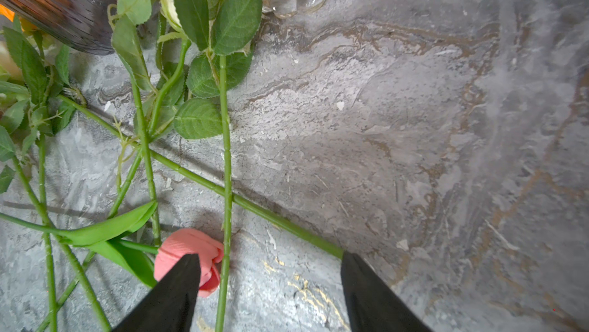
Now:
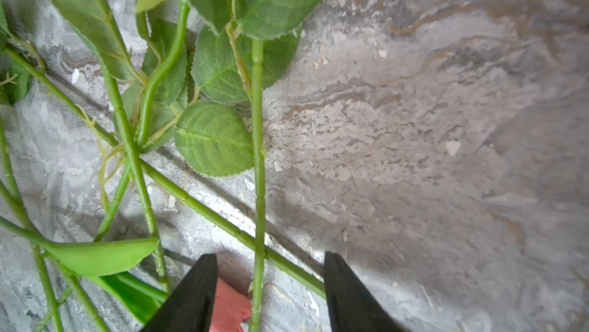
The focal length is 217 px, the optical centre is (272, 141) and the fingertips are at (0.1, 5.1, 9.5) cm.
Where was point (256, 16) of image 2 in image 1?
[221, 44]
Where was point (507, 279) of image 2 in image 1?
[387, 182]
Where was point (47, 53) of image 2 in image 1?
[89, 94]
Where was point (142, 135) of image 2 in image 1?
[152, 128]
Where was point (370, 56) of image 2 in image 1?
[290, 63]
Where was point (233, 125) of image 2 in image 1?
[211, 110]
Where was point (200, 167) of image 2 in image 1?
[189, 135]
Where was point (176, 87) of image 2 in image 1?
[176, 95]
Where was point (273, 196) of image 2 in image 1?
[239, 160]
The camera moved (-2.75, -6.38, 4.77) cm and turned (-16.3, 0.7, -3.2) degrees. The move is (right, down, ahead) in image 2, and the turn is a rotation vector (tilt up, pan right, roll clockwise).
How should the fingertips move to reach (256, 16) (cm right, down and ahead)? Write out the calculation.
Same point in image 1: (221, 44)
Lens distortion: small, but non-square pixels can throw off triangulation
Estimated depth ≈ 8.4 cm
Right of the camera ≈ -0.6 cm
Down from the camera ≈ -4.5 cm
Offset = (right, down, depth) - fingertips = (-0.6, -4.5, 8.4) - (0.1, 5.1, 9.5) = (-0.7, -9.6, -1.1) cm
Between the fingers? no
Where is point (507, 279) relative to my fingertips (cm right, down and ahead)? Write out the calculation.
Same point in image 1: (387, 182)
Lens distortion: small
With the camera's turn undone = (387, 182) rotated by (16.3, -0.7, 3.2) degrees = (381, 126)
Disparity in y = 126 - 279 = -153 px
Pixels from centre = 126 - 141 = -15 px
Depth = (focal length × move down - pixels from centre × move ahead) / disparity = (217 × (-6.38) - (-15) × 4.77) / (-153) = (-1384.46 - (-71.55)) / (-153) = -1312.91 / (-153) = 8.6 cm
Right of the camera ≈ 9.4 cm
Down from the camera ≈ 5.1 cm
Offset = (right, down, depth) - fingertips = (9.4, 5.1, 8.6) - (0.1, 5.1, 9.5) = (9.3, 0.0, -0.9) cm
Between the fingers? no
